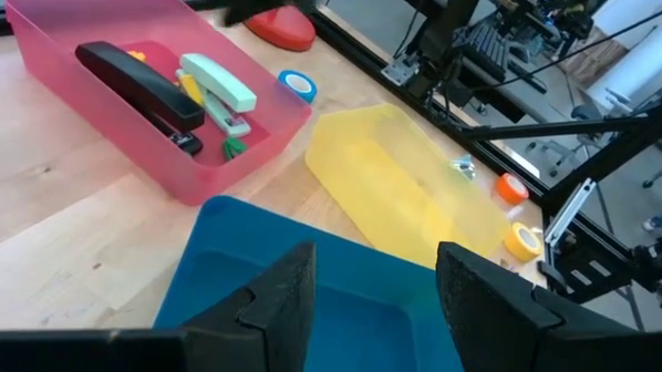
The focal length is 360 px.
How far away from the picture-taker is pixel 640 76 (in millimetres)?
3800

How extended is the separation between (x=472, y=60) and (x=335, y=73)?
48.3cm

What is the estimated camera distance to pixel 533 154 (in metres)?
3.285

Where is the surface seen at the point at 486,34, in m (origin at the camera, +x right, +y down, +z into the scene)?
(0.501, -0.486, 1.138)

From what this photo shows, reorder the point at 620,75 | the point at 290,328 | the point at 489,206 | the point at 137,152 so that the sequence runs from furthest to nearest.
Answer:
the point at 620,75 > the point at 489,206 > the point at 137,152 > the point at 290,328

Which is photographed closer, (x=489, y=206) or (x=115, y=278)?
(x=115, y=278)

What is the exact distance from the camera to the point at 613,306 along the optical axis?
2.385 m

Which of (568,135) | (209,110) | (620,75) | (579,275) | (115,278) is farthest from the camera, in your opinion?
(620,75)

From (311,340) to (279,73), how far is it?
1.406 feet

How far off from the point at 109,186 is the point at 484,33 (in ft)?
3.812

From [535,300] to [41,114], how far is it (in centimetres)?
42.7

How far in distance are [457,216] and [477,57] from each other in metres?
0.612

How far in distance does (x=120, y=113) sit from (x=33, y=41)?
0.346ft

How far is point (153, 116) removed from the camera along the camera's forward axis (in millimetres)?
375

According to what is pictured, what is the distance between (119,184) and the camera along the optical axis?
0.334 meters

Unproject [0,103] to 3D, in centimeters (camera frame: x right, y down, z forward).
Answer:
(-30.0, -7.5, 33.2)

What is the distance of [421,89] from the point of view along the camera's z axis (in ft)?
2.424

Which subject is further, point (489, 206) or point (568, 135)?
point (568, 135)

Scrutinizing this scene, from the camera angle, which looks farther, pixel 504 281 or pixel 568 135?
pixel 568 135

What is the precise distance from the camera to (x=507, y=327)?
2.63 inches

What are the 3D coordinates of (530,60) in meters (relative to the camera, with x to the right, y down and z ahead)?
(0.770, -0.484, 1.356)

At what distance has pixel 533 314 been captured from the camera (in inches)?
2.41

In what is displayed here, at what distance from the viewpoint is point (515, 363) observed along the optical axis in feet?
0.211
